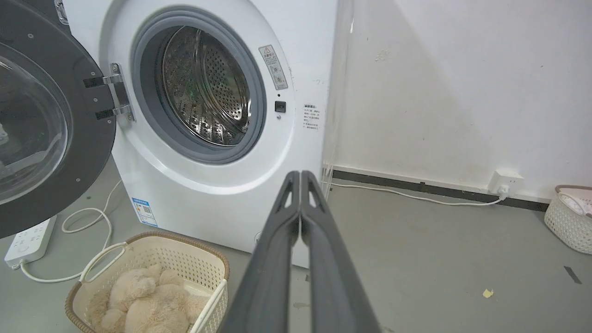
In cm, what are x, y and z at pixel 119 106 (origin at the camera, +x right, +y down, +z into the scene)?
(-43.3, -14.3, 54.9)

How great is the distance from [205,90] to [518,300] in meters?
1.10

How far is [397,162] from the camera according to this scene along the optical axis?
97.5 cm

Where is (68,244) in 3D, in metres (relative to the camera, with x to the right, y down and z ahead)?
(-0.754, 0.267, 0.720)

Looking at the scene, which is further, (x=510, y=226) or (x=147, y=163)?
(x=510, y=226)

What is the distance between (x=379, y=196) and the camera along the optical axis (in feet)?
3.25

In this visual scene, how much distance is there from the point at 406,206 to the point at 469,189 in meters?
0.28

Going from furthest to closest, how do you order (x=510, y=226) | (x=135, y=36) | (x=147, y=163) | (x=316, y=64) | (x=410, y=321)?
1. (x=510, y=226)
2. (x=147, y=163)
3. (x=410, y=321)
4. (x=135, y=36)
5. (x=316, y=64)

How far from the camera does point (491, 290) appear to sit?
0.62 meters

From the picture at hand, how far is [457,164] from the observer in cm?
91.3

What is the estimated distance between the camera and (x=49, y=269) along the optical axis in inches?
24.99

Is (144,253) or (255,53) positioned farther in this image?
(144,253)

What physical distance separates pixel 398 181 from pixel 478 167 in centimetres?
30.4

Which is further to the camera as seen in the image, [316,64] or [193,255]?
[193,255]

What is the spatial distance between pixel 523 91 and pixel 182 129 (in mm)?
1098

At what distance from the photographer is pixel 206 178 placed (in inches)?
23.71

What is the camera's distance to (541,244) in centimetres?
75.2

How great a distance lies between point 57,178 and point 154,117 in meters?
0.24

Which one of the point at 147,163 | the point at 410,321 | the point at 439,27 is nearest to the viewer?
the point at 410,321

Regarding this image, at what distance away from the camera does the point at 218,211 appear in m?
0.63

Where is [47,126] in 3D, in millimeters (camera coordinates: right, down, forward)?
(-508, -79, 443)

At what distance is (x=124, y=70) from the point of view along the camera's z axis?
1.702 feet

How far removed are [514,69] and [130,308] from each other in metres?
1.26
